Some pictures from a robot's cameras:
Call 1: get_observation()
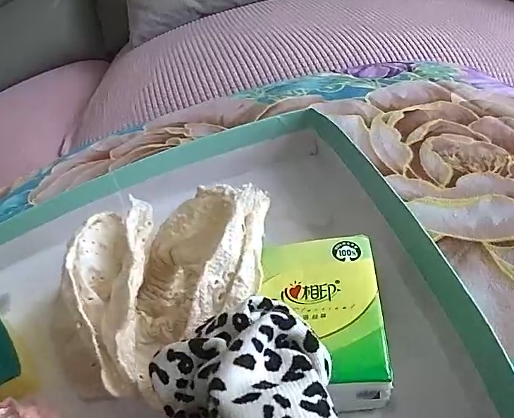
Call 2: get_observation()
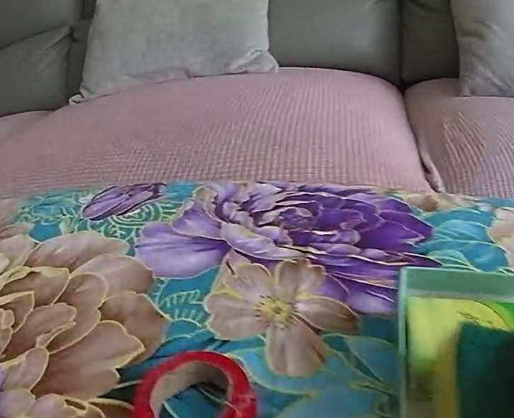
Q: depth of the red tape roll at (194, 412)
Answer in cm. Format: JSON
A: {"result_cm": 17.7}
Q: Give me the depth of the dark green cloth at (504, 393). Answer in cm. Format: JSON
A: {"result_cm": 11.8}
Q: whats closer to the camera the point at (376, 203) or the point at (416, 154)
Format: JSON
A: {"result": "point at (376, 203)"}
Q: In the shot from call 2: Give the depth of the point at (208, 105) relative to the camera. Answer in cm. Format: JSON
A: {"result_cm": 59.7}
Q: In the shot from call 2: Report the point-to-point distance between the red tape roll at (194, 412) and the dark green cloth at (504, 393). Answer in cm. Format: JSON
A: {"result_cm": 13.1}
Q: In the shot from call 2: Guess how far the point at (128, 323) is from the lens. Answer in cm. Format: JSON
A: {"result_cm": 23.6}
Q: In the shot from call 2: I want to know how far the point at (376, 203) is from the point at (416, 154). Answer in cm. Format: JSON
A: {"result_cm": 21.9}
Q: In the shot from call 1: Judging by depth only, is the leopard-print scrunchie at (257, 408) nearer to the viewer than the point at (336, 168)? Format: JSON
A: {"result": true}
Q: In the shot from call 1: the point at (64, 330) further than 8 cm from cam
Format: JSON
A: {"result": true}
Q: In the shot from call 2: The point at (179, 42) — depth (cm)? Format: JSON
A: {"result_cm": 77.4}
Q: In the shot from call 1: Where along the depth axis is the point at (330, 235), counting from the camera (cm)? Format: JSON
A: {"result_cm": 20.3}
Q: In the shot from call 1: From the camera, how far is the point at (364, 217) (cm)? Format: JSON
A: {"result_cm": 20.1}
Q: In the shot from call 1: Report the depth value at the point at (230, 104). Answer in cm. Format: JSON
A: {"result_cm": 36.4}
